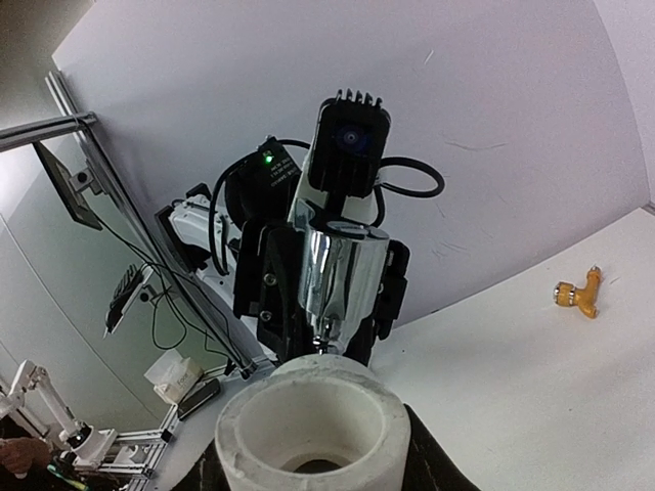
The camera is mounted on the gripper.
The point at [467, 363] appears at a camera distance of 53.0cm.
The point at [509, 422] appears at a camera distance of 38.8cm.
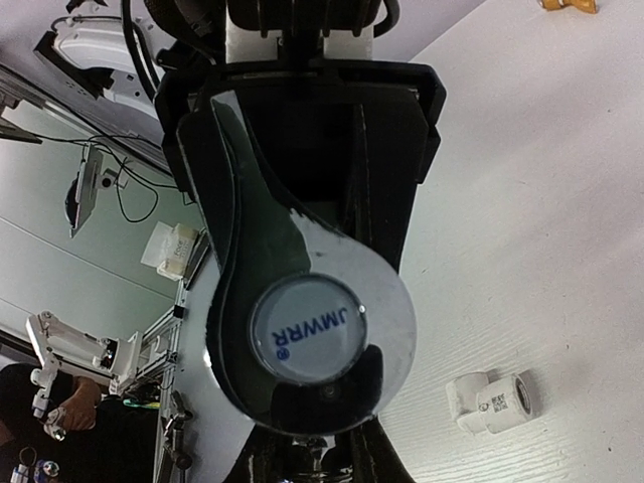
The point at [250, 188] appears at a camera distance of 7.7cm.
The point at [353, 337] appears at a camera distance of 6.9cm.
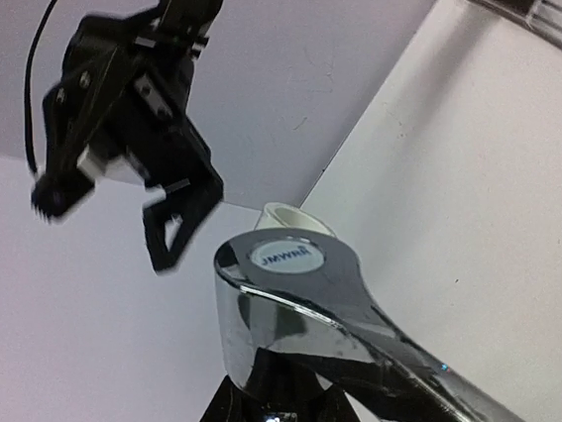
The point at [539, 388] appears at a camera distance of 28.2cm.
The point at [470, 163] appears at a camera distance of 46.1cm.
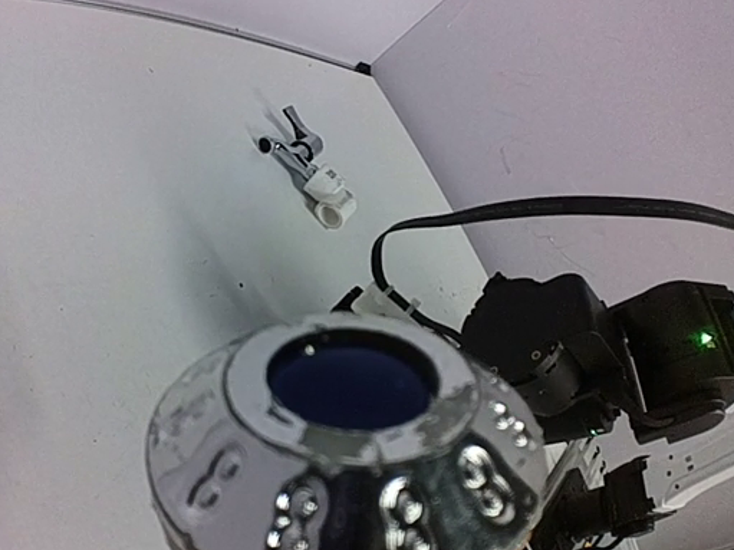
The point at [644, 243] appears at a camera distance of 63.3cm.
The point at [12, 152] appears at a camera distance of 29.1cm.
